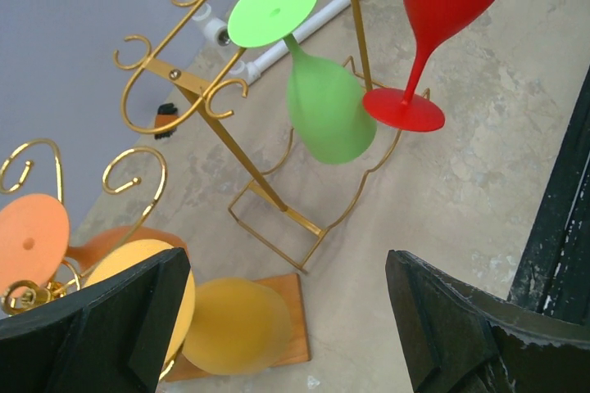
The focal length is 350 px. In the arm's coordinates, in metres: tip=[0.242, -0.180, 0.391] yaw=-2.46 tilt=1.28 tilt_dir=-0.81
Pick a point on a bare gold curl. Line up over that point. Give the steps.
Bare gold curl: pixel (41, 141)
Where the gripper would land: (368, 328)
Offset right in the picture ~ -0.216 m
Offset up in the picture ~ 0.118 m
Picture right, in the arm's axes = (cos(yaw), sin(yaw)) = (cos(-2.46), sin(-2.46)) = (-0.777, -0.630)
Picture up, in the arm's axes = (-sin(yaw), cos(yaw)) = (0.630, -0.777)
Move = offset right * picture right + offset up * picture up = -0.216 * (-0.777, -0.630) + 0.118 * (0.630, -0.777) = (0.242, 0.044) m
Target = tip + move = (0.242, -0.180) + (0.242, 0.044) = (0.484, -0.136) m
Length of the move = sqrt(0.242**2 + 0.044**2) = 0.246 m
Lined up already (within 0.02 m)? 0.246 >= 0.02, so no
